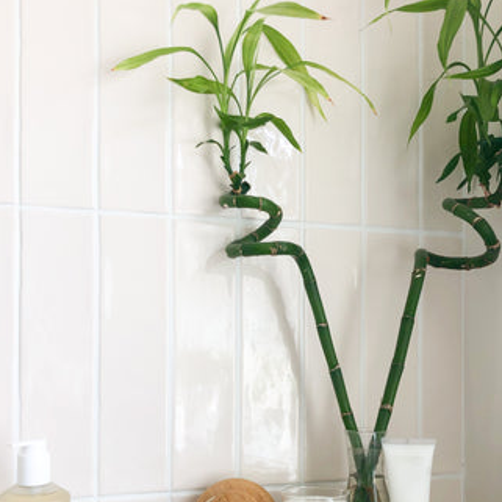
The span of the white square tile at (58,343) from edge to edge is three inches.
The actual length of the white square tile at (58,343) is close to twelve inches.
